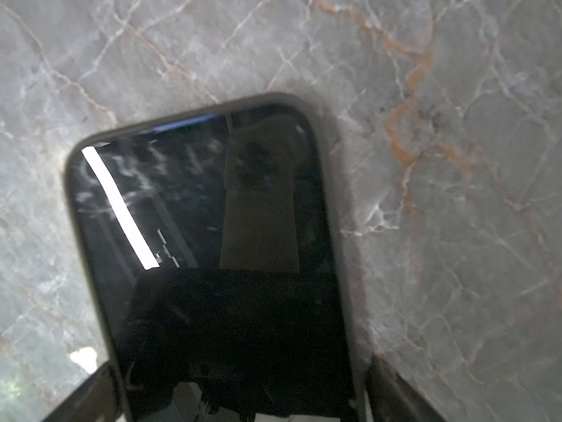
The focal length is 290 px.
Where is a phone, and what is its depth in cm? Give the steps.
Location: (196, 191)
Edges: (100, 323), (337, 282)
Apparent size = √((337 - 100)² + (323 - 282)²) = 241 px
True size ≈ 7.8 cm
Distance = focal length · true size / apparent size = 290 · 7.8 / 241 = 9.4 cm
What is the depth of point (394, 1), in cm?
8.2
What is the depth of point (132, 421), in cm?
9.7
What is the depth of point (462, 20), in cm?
8.3
